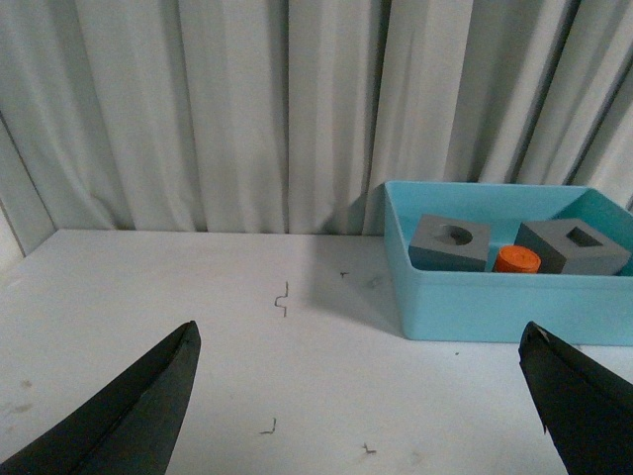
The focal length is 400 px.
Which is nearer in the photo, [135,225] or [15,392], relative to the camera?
[15,392]

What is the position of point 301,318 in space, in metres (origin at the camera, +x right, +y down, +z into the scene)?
(-0.019, 0.093, 0.491)

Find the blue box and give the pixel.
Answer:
(495, 298)

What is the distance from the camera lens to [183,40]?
0.480 metres

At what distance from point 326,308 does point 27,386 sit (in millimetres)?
333

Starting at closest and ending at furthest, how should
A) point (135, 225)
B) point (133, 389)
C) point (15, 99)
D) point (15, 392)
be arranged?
point (133, 389)
point (15, 392)
point (15, 99)
point (135, 225)

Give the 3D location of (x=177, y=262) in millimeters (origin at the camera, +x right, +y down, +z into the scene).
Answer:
(-207, 29, 589)

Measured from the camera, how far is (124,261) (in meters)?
0.587

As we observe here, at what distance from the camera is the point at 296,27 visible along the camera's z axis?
46.6 centimetres

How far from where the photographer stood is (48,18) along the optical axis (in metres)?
0.481

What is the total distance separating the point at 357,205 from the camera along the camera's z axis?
0.624 metres

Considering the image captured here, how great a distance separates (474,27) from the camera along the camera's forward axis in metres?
0.486

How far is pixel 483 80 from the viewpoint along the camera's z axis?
52.6 centimetres

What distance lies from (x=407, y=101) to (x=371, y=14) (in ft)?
0.370

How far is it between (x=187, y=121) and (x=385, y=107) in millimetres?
274

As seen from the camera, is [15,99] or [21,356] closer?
[21,356]

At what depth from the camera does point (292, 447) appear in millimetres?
349

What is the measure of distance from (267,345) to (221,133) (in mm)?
297
